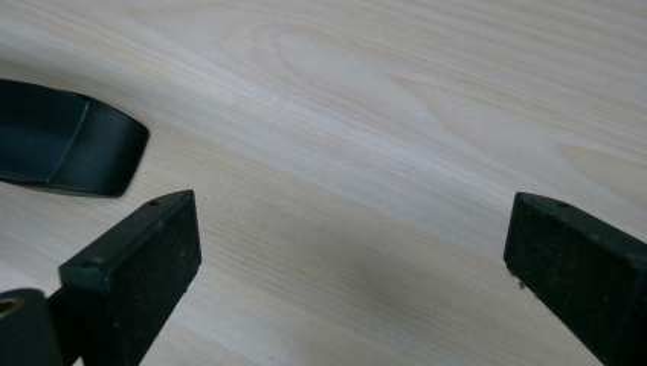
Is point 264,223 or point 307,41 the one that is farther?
point 307,41

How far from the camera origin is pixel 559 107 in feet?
0.539

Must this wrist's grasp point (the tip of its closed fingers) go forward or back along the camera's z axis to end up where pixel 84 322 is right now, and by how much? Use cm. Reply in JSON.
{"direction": "back", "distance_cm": 5.3}

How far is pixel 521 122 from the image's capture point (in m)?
0.163

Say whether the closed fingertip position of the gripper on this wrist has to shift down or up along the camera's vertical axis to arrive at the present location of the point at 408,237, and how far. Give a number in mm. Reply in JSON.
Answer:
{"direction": "down", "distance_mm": 18}

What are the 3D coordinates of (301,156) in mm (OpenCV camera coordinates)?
(-10, -13, 162)

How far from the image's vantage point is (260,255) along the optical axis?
149 mm

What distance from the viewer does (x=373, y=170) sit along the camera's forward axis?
159mm

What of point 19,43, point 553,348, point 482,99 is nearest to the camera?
point 553,348

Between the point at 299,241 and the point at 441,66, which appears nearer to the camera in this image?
the point at 299,241

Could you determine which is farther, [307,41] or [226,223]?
[307,41]

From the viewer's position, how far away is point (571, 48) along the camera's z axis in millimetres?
173

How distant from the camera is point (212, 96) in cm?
17.3

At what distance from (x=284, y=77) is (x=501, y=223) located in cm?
12.8

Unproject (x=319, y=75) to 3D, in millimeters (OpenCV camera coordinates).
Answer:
(-2, -56, 174)

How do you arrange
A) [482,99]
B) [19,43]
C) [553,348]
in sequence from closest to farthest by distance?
[553,348], [482,99], [19,43]

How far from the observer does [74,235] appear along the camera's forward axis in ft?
0.508

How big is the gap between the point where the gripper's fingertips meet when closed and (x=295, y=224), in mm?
47

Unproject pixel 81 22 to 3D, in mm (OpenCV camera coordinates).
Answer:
(-140, -93, 190)

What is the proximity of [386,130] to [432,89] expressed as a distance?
0.033 metres

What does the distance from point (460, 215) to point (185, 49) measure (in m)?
0.167

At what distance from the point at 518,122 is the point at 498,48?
44mm

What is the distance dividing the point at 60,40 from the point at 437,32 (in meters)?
0.211

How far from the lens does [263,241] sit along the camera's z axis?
0.151 m

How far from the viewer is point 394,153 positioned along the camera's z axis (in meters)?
0.161

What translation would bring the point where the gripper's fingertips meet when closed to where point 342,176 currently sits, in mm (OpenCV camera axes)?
(0, -10, 46)

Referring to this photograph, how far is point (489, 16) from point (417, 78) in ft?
0.188
